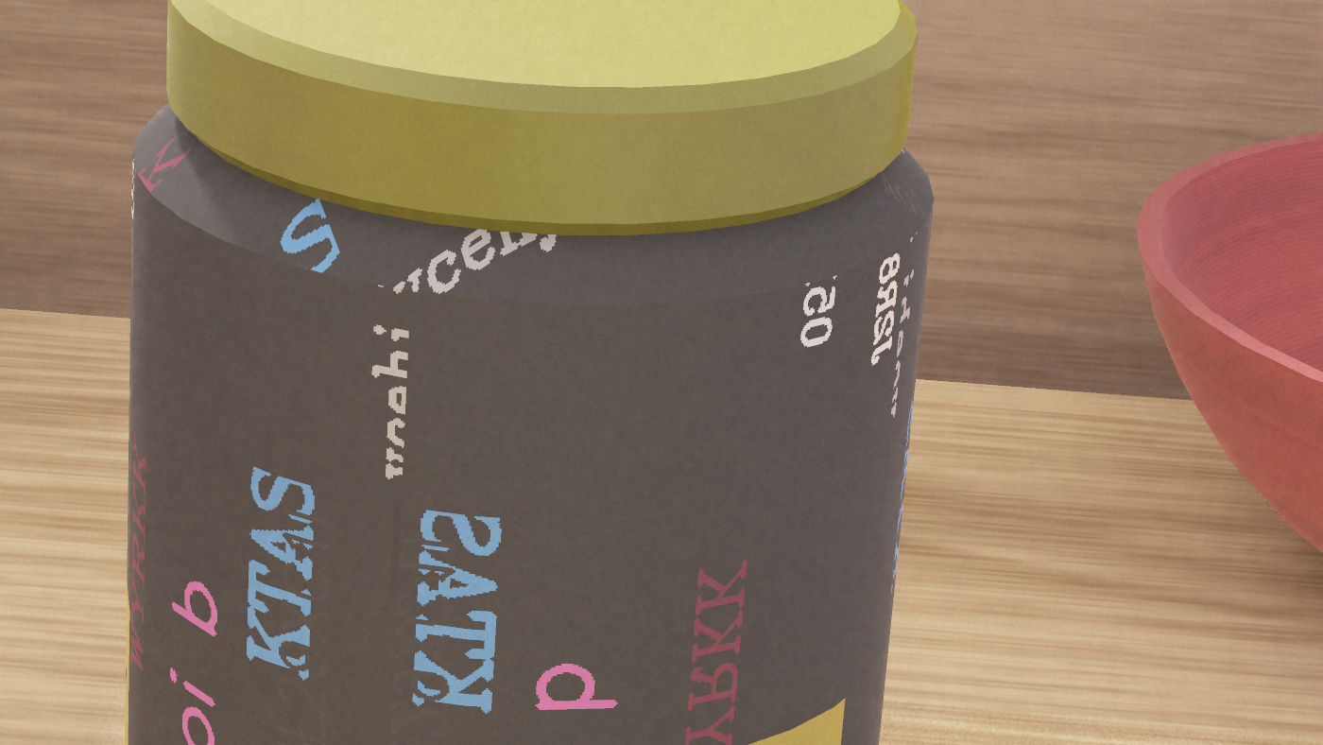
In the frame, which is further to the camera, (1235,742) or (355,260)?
(1235,742)

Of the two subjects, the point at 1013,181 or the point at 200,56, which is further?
the point at 1013,181

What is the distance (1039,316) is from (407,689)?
248mm

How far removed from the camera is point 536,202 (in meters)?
0.34

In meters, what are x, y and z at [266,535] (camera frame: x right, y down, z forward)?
(-0.039, 0.016, 0.353)

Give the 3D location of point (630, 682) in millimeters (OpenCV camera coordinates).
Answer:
(-3, 31, 353)

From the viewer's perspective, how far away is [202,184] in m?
0.35

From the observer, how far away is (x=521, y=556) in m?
0.35

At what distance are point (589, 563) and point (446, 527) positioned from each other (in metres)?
0.01

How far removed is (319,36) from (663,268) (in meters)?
0.04

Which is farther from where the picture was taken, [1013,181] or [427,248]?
[1013,181]

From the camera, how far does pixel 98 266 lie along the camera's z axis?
0.58 m

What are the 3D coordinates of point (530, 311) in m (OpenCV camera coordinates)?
(-0.012, -0.006, 0.337)

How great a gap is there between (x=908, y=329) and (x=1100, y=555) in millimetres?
145

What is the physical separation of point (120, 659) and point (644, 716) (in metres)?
0.12

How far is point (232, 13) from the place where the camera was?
0.35 metres

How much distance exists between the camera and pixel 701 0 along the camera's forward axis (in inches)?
14.38

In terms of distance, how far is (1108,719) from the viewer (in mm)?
456

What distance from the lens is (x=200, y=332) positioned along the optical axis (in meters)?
0.35

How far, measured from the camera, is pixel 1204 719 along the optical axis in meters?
0.46

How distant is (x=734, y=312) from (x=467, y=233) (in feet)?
0.09

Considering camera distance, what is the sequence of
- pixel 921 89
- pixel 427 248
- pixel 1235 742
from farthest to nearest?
pixel 921 89, pixel 1235 742, pixel 427 248

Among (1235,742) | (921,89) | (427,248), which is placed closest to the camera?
(427,248)
